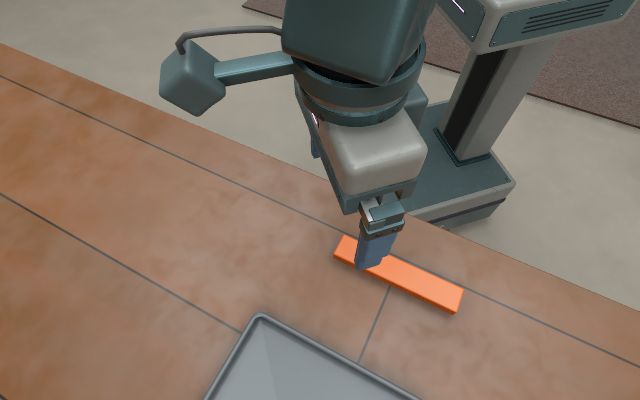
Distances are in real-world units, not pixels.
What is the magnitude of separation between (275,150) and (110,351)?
4.175ft

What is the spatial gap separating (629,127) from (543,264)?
0.902 meters

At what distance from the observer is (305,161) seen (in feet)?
4.952

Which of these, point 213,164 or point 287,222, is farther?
point 213,164

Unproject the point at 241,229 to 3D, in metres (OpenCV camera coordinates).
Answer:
(-0.087, 0.033, 0.385)

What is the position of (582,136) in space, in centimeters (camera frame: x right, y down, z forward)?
(119.0, -28.8, 157.2)

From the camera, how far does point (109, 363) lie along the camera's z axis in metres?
0.316

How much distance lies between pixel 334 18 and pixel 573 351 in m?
0.358

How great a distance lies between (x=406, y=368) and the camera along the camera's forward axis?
313 mm

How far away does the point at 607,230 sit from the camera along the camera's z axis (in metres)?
1.329

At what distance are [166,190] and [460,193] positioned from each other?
956mm

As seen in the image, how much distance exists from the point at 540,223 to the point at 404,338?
4.211 feet

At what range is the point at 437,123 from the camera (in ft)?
4.207

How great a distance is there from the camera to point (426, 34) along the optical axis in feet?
6.363

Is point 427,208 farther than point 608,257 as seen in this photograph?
No

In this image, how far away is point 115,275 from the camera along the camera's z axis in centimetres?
35.9

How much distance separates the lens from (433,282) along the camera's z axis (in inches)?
13.38

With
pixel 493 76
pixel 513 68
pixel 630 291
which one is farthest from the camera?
pixel 630 291

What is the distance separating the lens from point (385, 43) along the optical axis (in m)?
0.141

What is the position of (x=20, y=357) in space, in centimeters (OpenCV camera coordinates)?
(-27.6, 14.5, 31.9)

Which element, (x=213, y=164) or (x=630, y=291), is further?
(x=630, y=291)

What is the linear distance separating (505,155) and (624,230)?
1.669 feet

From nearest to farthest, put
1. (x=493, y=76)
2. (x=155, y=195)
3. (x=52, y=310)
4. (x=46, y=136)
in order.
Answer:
1. (x=52, y=310)
2. (x=155, y=195)
3. (x=46, y=136)
4. (x=493, y=76)
